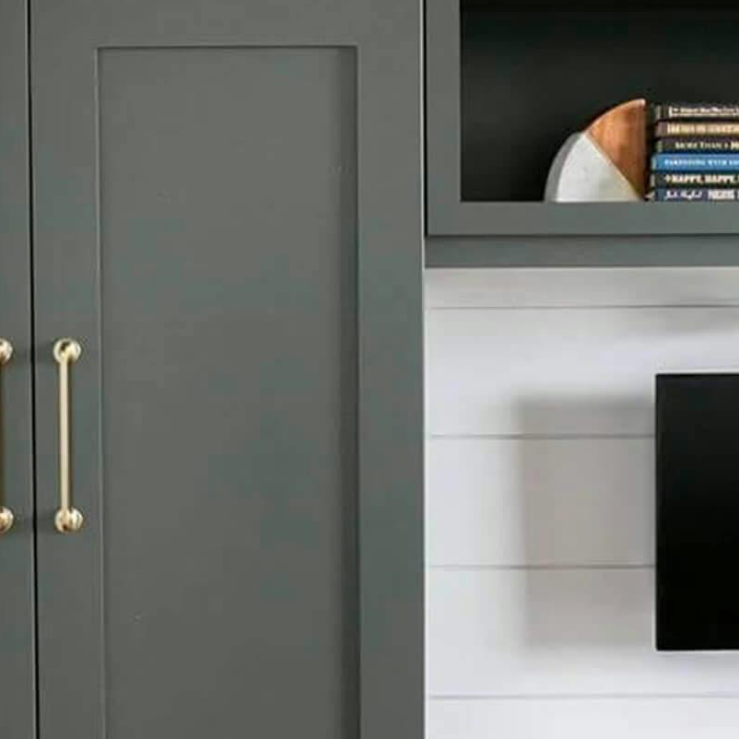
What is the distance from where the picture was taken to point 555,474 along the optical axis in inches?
92.5

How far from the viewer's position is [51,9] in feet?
6.23

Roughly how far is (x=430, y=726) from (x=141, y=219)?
0.88 m

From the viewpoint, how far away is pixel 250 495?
196 centimetres

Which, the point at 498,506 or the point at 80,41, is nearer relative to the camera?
the point at 80,41

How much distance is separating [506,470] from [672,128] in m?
0.57

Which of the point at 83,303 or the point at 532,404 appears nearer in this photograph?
the point at 83,303

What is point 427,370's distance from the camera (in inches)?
92.3

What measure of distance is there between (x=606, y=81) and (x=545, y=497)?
589 mm

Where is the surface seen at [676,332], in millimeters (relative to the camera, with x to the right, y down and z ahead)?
(433, -54, 2333)

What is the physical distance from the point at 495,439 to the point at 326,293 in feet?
1.61

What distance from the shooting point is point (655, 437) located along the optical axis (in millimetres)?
2289

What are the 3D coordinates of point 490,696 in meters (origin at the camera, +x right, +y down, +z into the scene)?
(0.17, 0.46, 2.37)

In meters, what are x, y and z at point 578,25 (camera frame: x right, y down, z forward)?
(0.29, -0.47, 2.26)

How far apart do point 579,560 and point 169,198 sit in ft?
2.72

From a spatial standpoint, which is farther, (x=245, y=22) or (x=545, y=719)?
(x=545, y=719)

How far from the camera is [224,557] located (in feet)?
6.45

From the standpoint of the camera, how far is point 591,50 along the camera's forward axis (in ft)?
7.42

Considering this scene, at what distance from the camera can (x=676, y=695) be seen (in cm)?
238

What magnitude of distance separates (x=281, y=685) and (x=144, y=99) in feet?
2.34

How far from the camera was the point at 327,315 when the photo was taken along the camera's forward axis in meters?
1.95
